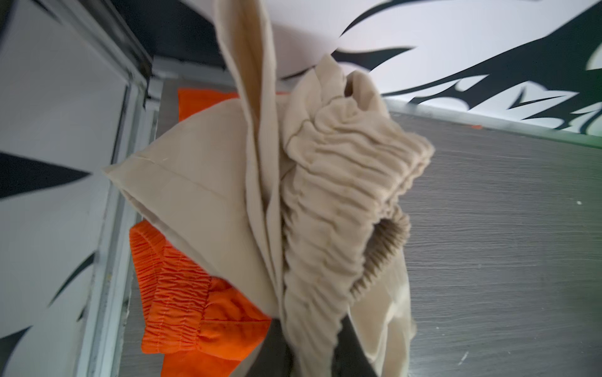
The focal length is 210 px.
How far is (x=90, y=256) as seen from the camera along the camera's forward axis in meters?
0.258

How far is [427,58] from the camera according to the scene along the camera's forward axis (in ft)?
0.907

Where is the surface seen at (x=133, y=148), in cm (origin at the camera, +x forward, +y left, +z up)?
(29.2, 24.2, 4.2)

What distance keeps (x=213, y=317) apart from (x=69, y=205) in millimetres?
192

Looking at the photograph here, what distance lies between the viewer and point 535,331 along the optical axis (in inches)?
13.08

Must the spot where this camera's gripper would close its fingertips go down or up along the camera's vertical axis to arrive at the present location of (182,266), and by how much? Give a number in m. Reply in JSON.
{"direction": "down", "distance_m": 0.028}

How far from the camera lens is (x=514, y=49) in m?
0.259

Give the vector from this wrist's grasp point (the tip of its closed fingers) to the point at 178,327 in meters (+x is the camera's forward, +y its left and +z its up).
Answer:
(0.099, 0.118, -0.075)

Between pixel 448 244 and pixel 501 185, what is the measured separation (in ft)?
0.488

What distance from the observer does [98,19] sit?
0.213 m

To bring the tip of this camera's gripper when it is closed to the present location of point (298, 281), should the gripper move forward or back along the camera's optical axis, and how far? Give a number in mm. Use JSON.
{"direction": "back", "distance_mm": 28}

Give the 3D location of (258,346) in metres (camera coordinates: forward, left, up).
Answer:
(0.067, 0.016, -0.049)

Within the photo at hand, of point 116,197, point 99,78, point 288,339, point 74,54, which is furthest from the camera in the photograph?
point 116,197

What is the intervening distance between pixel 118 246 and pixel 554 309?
0.668 m

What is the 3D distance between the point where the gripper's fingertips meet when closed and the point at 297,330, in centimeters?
3.3

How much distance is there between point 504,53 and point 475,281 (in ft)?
0.983

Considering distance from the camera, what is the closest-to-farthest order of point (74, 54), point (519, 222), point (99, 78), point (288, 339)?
point (288, 339) → point (74, 54) → point (99, 78) → point (519, 222)

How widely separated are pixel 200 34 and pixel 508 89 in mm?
450

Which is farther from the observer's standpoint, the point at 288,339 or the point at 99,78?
the point at 99,78

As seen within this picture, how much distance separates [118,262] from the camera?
26.9 centimetres

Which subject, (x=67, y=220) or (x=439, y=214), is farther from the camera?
(x=439, y=214)

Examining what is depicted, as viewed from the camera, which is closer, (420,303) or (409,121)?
(420,303)

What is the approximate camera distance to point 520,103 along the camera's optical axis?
0.362 meters

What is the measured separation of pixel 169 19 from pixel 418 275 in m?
0.435

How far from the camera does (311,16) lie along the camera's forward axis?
226 millimetres

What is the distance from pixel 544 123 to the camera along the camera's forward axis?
16.48 inches

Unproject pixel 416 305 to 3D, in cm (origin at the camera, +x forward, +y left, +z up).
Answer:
(29.6, -15.3, -16.4)
